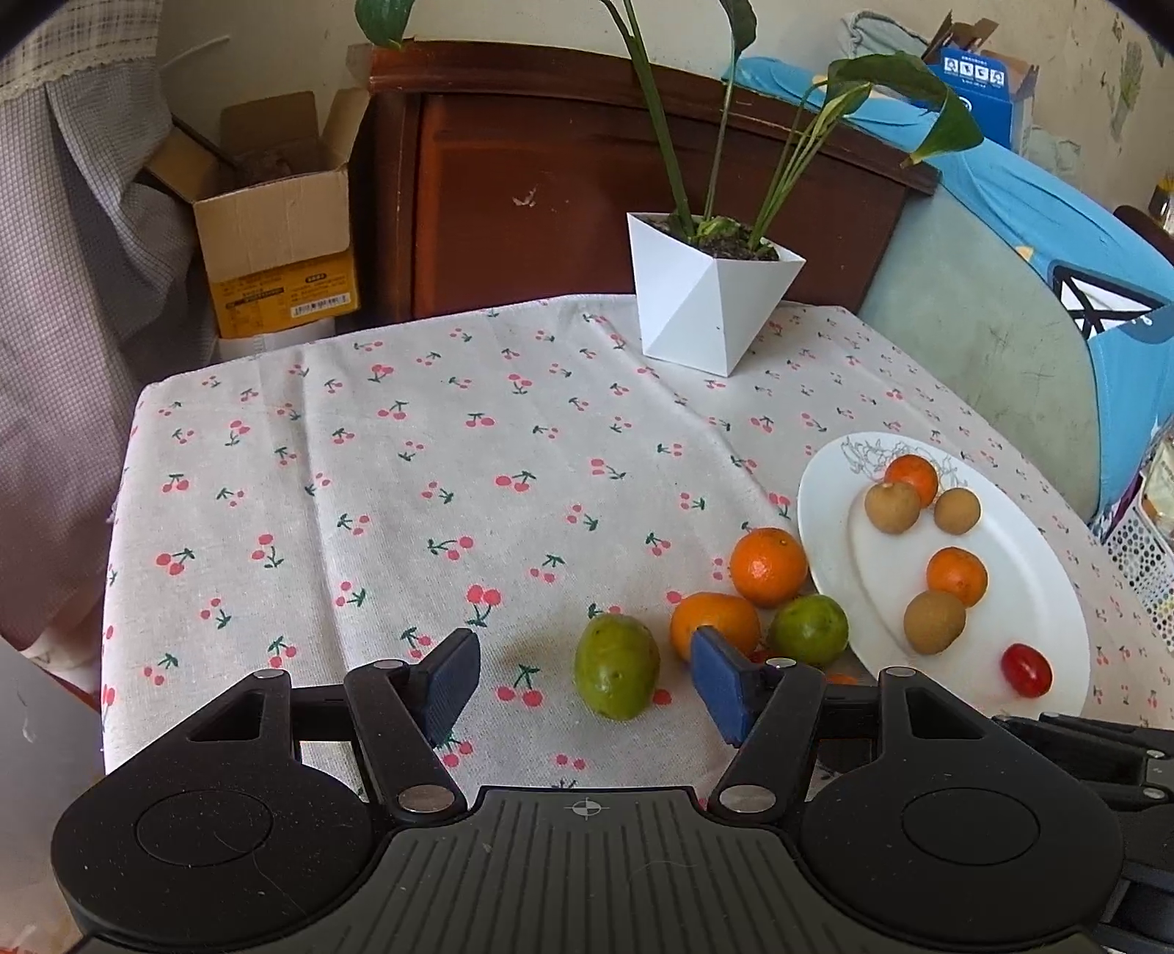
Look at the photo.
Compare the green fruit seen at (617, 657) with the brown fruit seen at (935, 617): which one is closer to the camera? The green fruit
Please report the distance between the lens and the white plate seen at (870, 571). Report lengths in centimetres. 23.0 centimetres
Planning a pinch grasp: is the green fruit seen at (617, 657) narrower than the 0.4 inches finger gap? Nope
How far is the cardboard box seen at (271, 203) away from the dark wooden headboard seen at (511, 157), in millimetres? 197 millimetres
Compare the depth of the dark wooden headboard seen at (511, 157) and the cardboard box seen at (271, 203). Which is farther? The cardboard box
